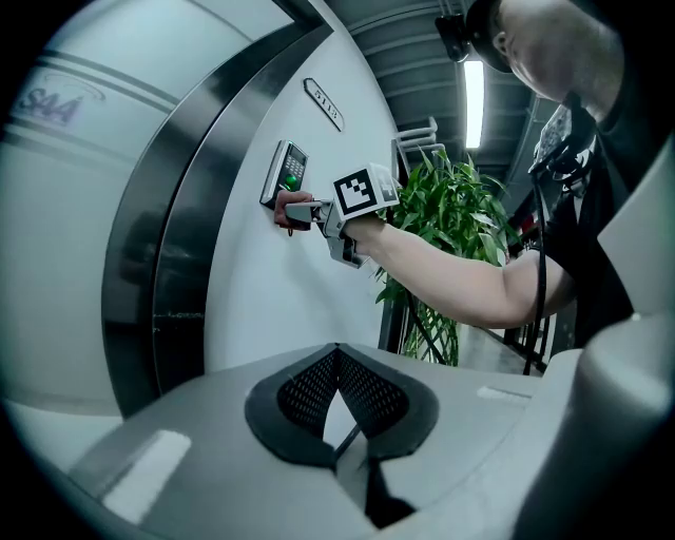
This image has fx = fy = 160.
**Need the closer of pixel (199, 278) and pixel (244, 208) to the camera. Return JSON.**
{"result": "pixel (199, 278)"}

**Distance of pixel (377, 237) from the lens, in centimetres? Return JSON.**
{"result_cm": 23.8}

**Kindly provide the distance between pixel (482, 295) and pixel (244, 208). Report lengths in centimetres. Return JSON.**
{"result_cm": 44.6}

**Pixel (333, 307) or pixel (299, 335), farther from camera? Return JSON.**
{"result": "pixel (333, 307)"}

